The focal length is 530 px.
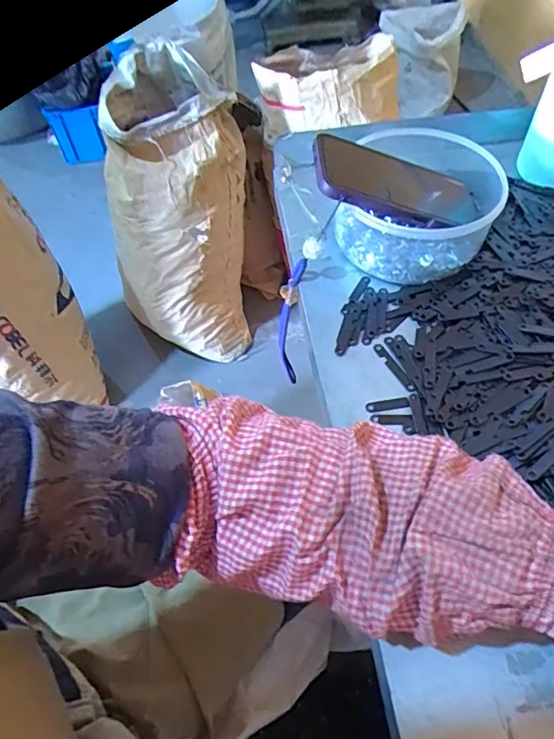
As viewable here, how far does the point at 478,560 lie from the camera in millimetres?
275

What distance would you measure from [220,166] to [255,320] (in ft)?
1.775

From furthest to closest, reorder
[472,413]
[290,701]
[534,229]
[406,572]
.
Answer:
[290,701] → [534,229] → [472,413] → [406,572]

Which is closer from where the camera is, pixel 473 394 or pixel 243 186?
pixel 473 394

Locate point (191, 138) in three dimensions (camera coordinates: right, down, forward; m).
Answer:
(-0.176, -0.473, 1.076)

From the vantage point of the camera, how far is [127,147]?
111.0 cm

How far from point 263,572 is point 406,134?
17.13 inches

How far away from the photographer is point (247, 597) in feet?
1.581

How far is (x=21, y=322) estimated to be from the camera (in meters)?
1.088

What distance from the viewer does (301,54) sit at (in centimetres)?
136.8

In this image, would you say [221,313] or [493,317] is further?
[221,313]

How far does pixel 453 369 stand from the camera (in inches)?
16.58

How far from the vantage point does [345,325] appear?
45.6 centimetres

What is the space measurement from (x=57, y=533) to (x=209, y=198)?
1.030m

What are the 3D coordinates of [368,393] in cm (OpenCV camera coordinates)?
(7.2, 1.9, 41.5)

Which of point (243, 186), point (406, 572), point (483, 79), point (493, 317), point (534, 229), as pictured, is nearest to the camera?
point (406, 572)

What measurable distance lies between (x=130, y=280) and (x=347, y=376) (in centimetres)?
101.5

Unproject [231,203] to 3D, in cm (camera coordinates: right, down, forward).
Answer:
(-10.5, -38.3, 121.6)

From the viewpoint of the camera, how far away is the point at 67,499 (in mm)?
258

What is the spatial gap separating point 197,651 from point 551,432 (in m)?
0.356

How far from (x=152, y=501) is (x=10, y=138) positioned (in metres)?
2.269

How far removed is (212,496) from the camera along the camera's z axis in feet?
1.029

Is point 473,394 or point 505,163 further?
point 505,163
